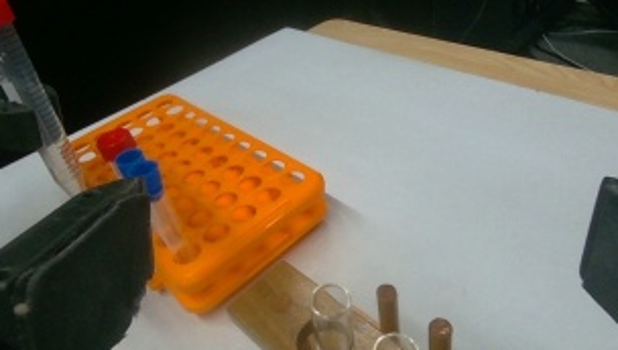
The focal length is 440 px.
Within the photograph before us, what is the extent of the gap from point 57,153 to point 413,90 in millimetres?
350

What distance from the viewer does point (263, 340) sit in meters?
0.180

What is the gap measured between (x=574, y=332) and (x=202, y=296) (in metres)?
0.218

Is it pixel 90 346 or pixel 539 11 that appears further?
pixel 539 11

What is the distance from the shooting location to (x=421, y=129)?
416mm

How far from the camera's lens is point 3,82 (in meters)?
0.215

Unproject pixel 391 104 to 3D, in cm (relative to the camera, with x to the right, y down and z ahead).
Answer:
(8.6, -7.3, 45.8)

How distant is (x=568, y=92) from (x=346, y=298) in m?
0.408

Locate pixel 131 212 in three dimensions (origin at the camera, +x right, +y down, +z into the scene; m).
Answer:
(-0.031, 0.007, 0.078)

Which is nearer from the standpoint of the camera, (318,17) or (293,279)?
(293,279)

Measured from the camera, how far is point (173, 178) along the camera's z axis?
34.8 centimetres

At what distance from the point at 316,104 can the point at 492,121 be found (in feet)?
0.604

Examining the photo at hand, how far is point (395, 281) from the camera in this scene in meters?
0.290

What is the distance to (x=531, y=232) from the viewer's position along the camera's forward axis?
299 millimetres

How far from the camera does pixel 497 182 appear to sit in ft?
1.127

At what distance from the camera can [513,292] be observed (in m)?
0.268

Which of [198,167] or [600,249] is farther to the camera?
[198,167]

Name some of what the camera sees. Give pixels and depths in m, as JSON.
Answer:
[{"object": "orange rack", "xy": [230, 178], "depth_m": 0.342}, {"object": "wooden peg rack", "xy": [297, 316], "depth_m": 0.185}]
